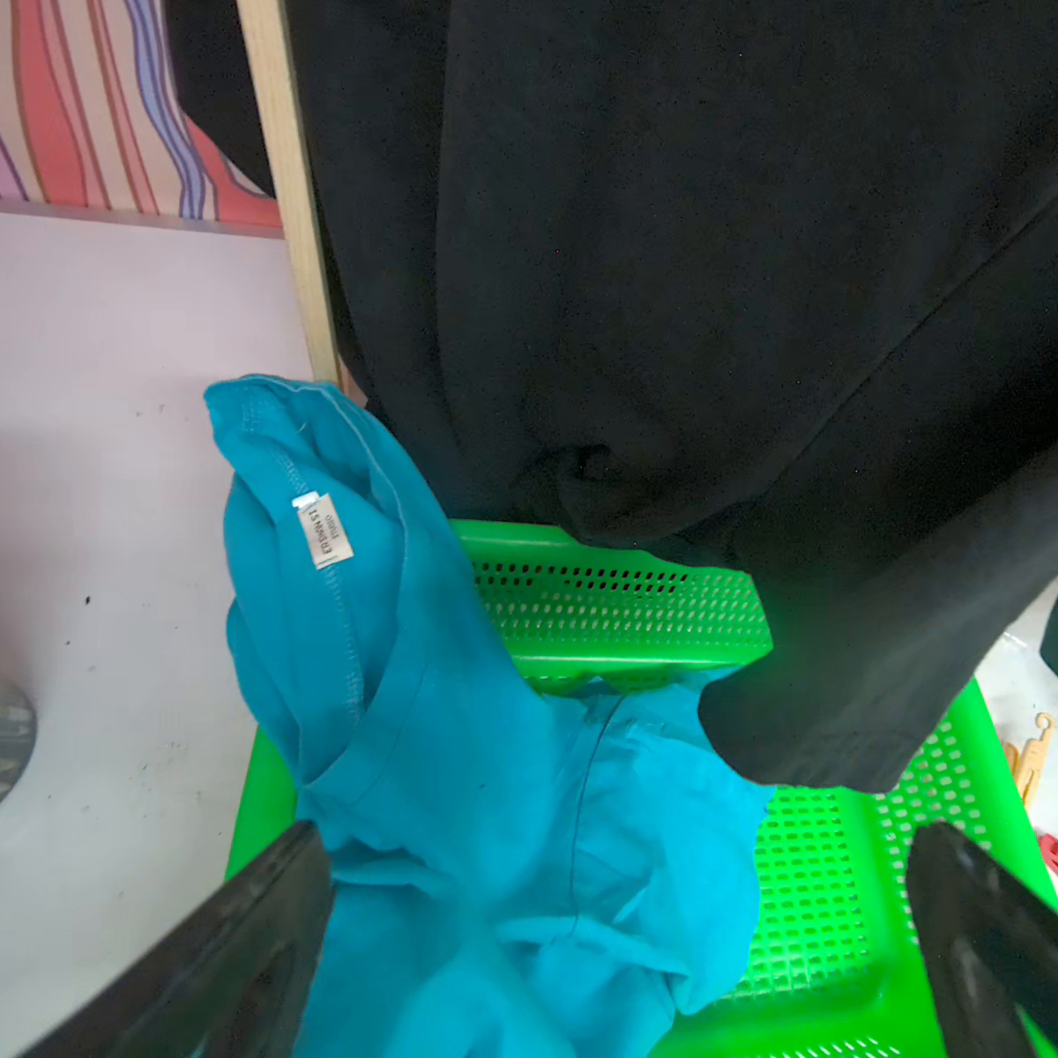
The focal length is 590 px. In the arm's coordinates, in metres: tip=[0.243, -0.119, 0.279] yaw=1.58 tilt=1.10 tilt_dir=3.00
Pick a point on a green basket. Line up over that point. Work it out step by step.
Green basket: pixel (617, 614)
Going straight down, the gripper lands at: (488, 918)
Error right in the image ≈ 0.070 m
Error up in the image ≈ 0.156 m
Image right, in the arm's axes = (cos(yaw), sin(yaw)) = (cos(1.58), sin(1.58)) = (-0.009, 1.000)
Image up, in the arm's axes = (-sin(yaw), cos(yaw)) = (-1.000, -0.009)
Move = error right × image right + error up × image up = 0.070 × (-0.009, 1.000) + 0.156 × (-1.000, -0.009) = (-0.157, 0.069) m
New position = tip + move = (0.243, -0.119) + (-0.157, 0.069) = (0.086, -0.050) m
Length of the move = √((-0.157)² + 0.069²) = 0.171 m
Lined up before moving (within 0.02 m)? 0.171 ≥ 0.02, so no
